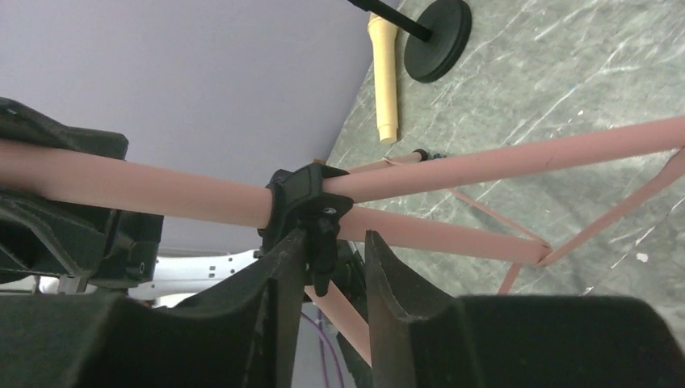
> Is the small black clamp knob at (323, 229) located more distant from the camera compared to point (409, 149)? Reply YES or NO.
NO
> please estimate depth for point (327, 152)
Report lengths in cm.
Roughly 76.4 centimetres
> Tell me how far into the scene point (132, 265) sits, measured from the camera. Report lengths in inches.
Roughly 11.7 inches
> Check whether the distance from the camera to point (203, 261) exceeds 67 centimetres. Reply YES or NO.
NO
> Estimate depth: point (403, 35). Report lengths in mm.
Roughly 557 millimetres
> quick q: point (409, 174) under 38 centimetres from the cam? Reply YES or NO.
YES
